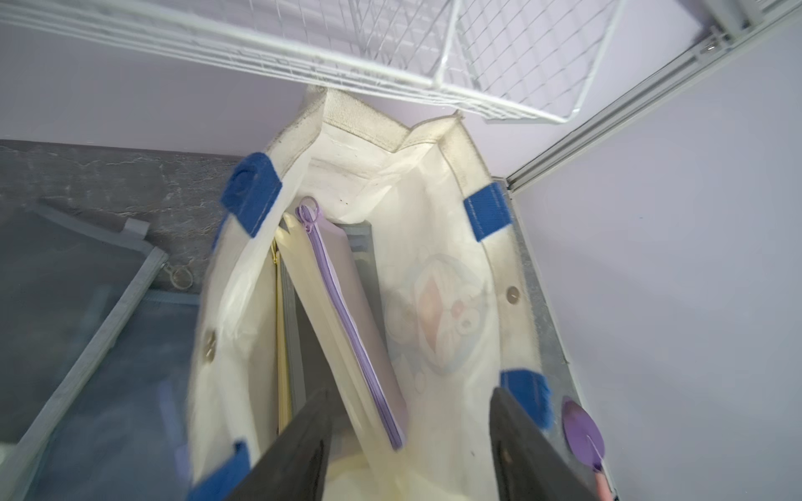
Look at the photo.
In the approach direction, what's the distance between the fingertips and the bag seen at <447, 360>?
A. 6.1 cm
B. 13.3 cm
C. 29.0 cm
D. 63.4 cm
B
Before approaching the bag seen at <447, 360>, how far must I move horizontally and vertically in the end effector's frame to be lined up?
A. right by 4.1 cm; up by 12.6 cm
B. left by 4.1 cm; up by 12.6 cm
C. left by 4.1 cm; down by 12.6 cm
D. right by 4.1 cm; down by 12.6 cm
D
